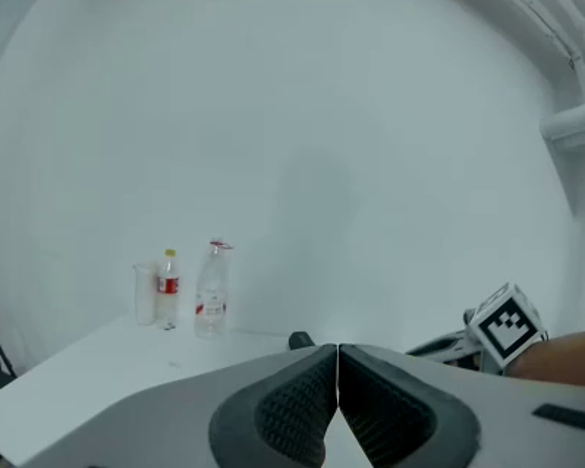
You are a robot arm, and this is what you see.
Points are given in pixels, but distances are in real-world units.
The distance from point (343,192) to point (273,336) is 54.0 centimetres.
The depth of point (138,295) is 62.9 centimetres.
The distance separating point (163,69) and point (417,245) is roughly 116.6 centimetres.
The 3D distance between point (478,82) and point (192,344) comes to 168.7 centimetres.
The depth at point (343,192) is 72.3 centimetres.
